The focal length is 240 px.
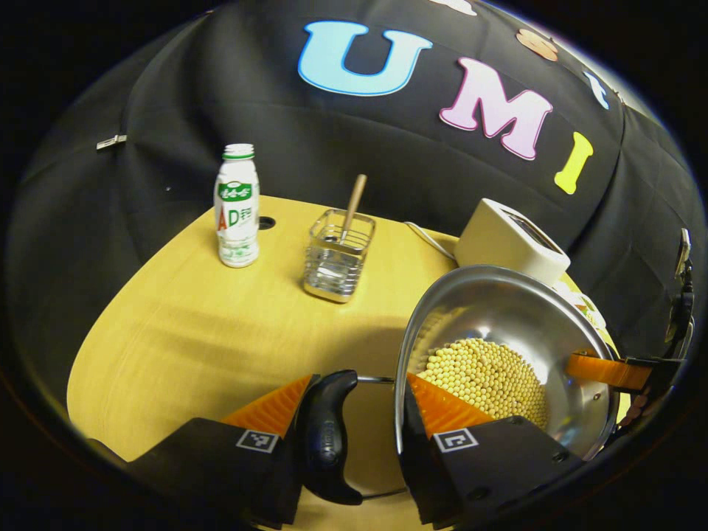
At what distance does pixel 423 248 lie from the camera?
20.56 inches

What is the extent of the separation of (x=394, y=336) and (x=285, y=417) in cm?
23.5

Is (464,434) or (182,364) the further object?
(182,364)

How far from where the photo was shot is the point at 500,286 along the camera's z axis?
201 mm

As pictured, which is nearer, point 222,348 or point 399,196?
point 222,348

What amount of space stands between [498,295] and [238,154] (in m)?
0.342

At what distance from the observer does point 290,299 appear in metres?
0.307

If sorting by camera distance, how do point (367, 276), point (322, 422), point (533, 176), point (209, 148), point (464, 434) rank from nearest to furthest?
point (464, 434) → point (322, 422) → point (367, 276) → point (209, 148) → point (533, 176)

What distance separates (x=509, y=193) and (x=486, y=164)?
0.476 feet

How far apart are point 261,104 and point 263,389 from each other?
67.7 cm

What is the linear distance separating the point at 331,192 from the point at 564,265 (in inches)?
23.62

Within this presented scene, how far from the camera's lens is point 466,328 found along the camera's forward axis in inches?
8.18

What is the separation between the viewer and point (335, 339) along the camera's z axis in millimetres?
273

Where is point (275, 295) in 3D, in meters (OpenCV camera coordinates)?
(-0.106, 0.045, 0.307)

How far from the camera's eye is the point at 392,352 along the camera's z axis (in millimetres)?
275

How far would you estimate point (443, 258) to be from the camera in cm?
50.9

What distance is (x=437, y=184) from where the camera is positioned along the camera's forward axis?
2.064ft

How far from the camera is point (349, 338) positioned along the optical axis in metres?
0.279

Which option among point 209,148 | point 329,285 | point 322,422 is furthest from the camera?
point 209,148

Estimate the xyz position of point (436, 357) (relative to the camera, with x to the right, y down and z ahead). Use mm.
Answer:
(70, 90, 184)

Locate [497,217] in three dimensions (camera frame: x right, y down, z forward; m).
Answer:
(0.257, -0.099, 0.367)

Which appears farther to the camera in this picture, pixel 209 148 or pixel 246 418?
pixel 209 148

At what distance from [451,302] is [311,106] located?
60.2 cm
